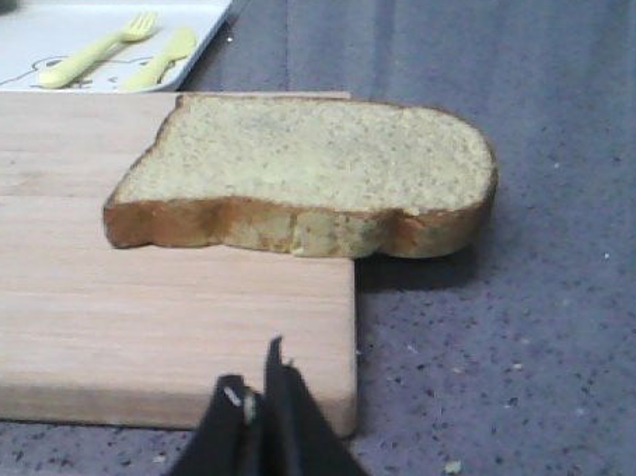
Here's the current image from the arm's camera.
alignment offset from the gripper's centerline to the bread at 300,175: right 0.6 inches and up 0.0 inches
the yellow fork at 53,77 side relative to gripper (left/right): left
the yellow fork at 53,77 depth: 17.9 inches
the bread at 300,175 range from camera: 10.3 inches
